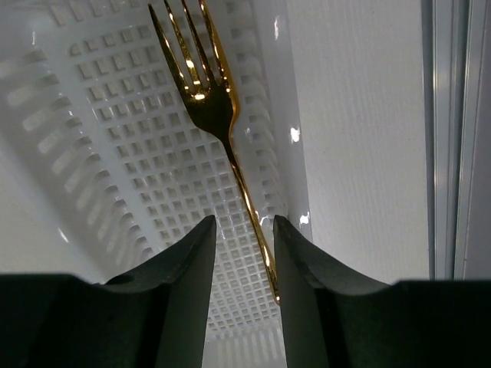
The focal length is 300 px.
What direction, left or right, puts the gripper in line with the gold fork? left
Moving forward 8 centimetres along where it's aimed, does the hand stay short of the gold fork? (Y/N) N
